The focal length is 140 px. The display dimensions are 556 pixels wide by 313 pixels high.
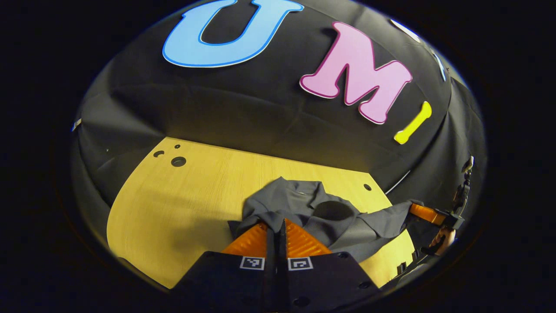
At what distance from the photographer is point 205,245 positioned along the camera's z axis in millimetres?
213

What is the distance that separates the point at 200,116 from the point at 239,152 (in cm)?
21.8

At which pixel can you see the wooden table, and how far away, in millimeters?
(182, 204), 278 millimeters

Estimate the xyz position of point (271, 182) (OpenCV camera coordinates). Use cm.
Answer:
(-2.0, 8.6, 45.3)

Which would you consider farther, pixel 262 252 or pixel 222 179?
pixel 222 179

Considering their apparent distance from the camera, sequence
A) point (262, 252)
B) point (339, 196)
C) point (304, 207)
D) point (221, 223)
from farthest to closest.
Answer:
1. point (339, 196)
2. point (304, 207)
3. point (221, 223)
4. point (262, 252)

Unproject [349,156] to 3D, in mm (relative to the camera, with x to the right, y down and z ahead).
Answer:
(315, -15, 547)

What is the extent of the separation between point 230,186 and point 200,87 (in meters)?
0.330

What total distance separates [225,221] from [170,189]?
18.9 cm

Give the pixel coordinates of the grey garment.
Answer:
(323, 215)

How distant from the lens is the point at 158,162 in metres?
0.347

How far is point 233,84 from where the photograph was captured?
0.288 m

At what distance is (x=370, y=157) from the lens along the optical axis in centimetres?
55.8

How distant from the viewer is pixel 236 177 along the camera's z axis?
423 mm

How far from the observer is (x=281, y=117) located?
38.7 centimetres

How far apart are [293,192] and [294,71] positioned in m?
0.391

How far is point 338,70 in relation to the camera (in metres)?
0.260

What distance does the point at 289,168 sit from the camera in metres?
0.540

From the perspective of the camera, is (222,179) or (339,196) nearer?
(222,179)
